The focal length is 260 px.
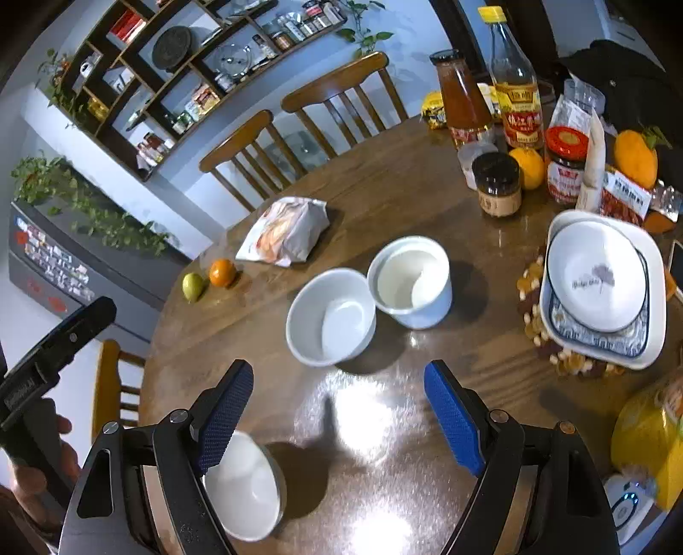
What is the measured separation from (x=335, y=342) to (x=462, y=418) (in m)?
0.256

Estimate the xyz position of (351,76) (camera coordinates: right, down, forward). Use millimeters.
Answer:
(46, -798, 731)

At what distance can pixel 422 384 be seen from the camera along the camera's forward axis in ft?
0.819

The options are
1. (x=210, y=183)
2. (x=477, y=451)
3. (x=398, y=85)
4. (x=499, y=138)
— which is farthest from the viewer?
(x=210, y=183)

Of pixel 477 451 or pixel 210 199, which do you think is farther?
pixel 210 199

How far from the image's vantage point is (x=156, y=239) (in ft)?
4.216

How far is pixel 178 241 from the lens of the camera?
4.604 feet

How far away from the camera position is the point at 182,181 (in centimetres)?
127.1

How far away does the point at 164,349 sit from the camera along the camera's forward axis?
0.595 meters

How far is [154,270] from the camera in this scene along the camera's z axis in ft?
4.182

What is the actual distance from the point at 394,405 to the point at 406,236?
22.3cm

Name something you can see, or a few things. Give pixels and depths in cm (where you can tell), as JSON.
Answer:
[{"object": "blue-rimmed square plate", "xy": [602, 337]}, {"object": "medium white bowl", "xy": [331, 318], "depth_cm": 34.5}, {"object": "beaded trivet", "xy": [529, 316], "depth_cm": 21.2}, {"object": "small straight-walled white cup bowl", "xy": [410, 282], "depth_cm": 30.2}]

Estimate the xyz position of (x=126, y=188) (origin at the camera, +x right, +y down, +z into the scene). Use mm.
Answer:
(-1176, -577, 1021)

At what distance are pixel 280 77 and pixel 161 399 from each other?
137.6cm

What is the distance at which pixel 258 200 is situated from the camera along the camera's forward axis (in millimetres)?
1440

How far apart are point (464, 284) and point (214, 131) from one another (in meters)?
1.415

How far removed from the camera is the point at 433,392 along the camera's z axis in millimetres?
107

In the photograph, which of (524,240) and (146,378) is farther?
(146,378)
